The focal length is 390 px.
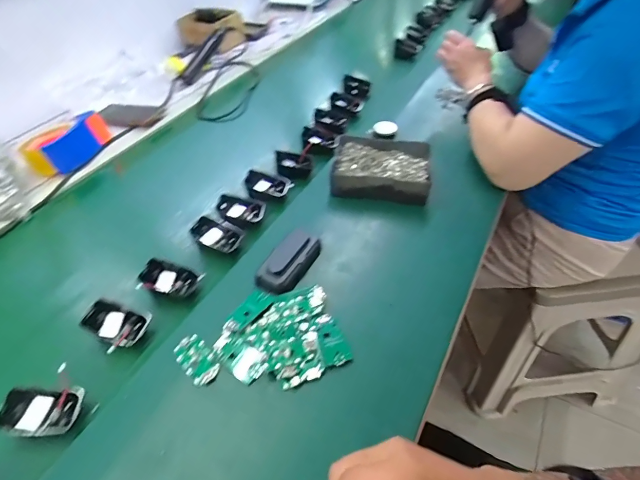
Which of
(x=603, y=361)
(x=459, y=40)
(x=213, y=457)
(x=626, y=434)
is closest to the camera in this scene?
(x=213, y=457)

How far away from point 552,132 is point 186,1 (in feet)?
4.511

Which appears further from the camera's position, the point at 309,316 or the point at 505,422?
the point at 505,422

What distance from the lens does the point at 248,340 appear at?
0.453m

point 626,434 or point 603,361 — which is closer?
point 626,434

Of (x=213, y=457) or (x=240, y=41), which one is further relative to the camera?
(x=240, y=41)

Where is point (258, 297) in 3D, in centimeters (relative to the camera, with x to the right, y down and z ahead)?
(-8.0, 7.5, 50.2)

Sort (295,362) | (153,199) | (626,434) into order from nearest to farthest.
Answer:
1. (295,362)
2. (153,199)
3. (626,434)

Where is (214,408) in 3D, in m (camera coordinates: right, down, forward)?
(-0.110, 0.176, 0.403)

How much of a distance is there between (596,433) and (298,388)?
1063 mm

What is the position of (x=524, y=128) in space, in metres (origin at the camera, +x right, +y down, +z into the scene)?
(0.310, -0.169, 0.588)

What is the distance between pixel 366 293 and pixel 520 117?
1.205 ft

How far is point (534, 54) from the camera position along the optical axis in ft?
2.803

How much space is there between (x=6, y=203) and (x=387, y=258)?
620 mm

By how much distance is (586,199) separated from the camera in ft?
2.170

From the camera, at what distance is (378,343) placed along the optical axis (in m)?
0.454

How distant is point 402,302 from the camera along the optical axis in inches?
19.80

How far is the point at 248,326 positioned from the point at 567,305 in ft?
2.243

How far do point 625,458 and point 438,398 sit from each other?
0.492 m

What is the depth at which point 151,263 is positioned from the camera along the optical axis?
51.0 cm

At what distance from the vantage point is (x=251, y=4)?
4.662ft

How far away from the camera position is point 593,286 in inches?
30.31

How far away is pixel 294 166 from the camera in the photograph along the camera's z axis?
68.0cm
